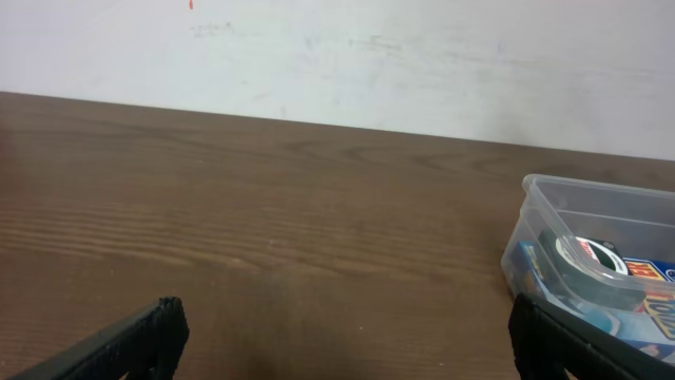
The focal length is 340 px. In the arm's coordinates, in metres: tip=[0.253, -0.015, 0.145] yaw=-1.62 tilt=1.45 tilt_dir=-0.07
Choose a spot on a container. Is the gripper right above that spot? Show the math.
Container: at (605, 274)
Going straight down, the gripper lands: below the image
Gap right in the image: about 0.186 m
Gap up in the image: about 0.095 m
Image right, in the arm's axes = (cos(yaw), sin(yaw)) = (cos(-1.62), sin(-1.62)) = (-0.049, -0.999)
Image up, in the arm's axes = (-sin(yaw), cos(yaw)) = (0.999, -0.049)
Move = gap right * image right + gap up * image up = 0.186 * (-0.049, -0.999) + 0.095 * (0.999, -0.049) = (0.086, -0.190) m
New position = tip + move = (0.253, -0.015) + (0.086, -0.190) = (0.339, -0.205) m
Distance to move = sqrt(0.086^2 + (-0.190)^2) = 0.209 m
Lined up (within 0.02 m)? 0.209 >= 0.02, so no
